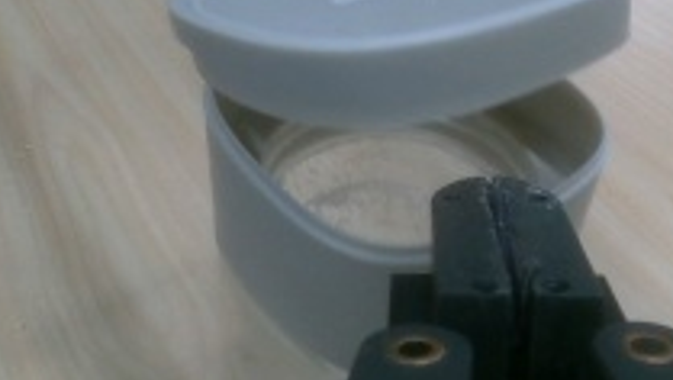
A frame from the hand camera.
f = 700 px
**depth from camera for point <169, 227>**
Its depth is about 263 millimeters.

**depth from camera for point <668, 256>**
Its depth is about 254 millimeters.

**depth from camera for point <204, 214>**
Its depth is about 267 millimeters.

